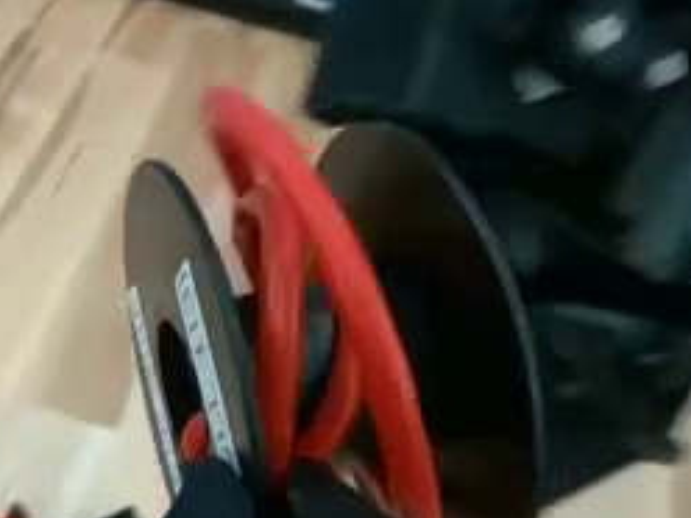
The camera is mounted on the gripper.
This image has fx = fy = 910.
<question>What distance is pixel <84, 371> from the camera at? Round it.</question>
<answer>Around 35 centimetres.</answer>
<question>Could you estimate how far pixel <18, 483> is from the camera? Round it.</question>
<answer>It's roughly 31 centimetres from the lens.</answer>
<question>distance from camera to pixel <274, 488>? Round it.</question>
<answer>9 centimetres.</answer>
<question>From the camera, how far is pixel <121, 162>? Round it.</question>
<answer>Roughly 43 centimetres from the viewpoint.</answer>
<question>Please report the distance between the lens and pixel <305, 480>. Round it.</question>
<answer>It's roughly 9 centimetres from the lens.</answer>
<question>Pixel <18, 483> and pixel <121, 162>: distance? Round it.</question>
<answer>Around 18 centimetres.</answer>
